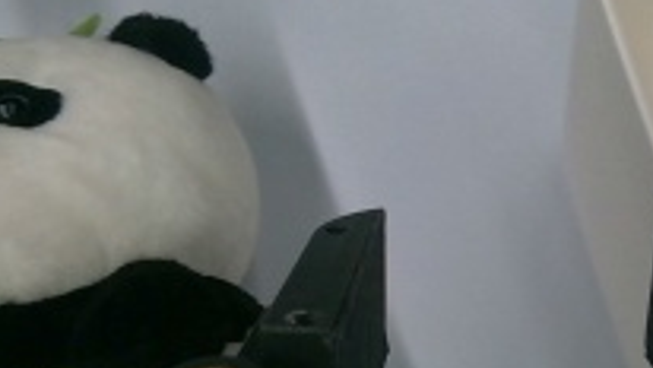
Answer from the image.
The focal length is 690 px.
depth reading for the panda at (20, 198):
20.0 centimeters
depth reading for the surface at (492, 296):
26.4 centimeters
depth reading for the surface at (435, 4):
31.4 centimeters
depth reading for the surface at (144, 153):
21.6 centimeters
